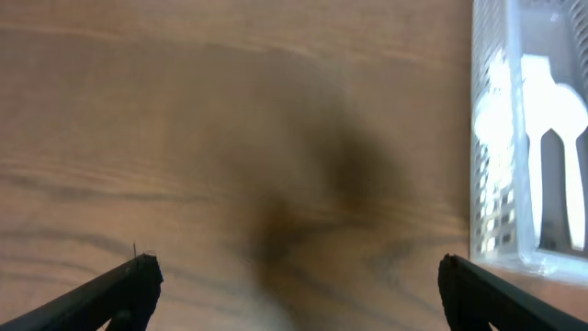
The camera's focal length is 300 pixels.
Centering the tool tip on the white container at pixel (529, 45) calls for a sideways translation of 10.2 in to the right.
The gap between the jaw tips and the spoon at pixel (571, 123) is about 13.3 in.
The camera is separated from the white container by 12.9 in.
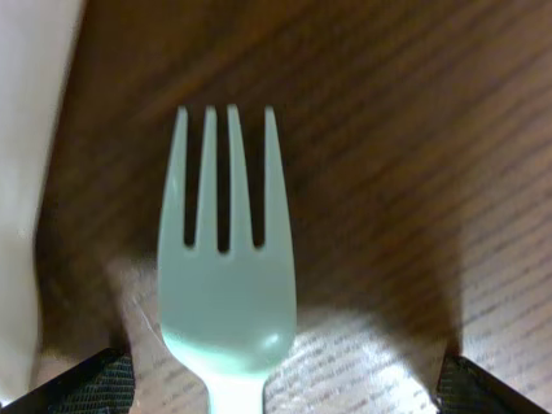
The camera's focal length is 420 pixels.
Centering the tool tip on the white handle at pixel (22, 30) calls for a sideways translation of 1.7 in to the left.
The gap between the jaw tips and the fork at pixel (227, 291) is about 1.2 in.
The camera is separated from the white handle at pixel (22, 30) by 2.7 in.
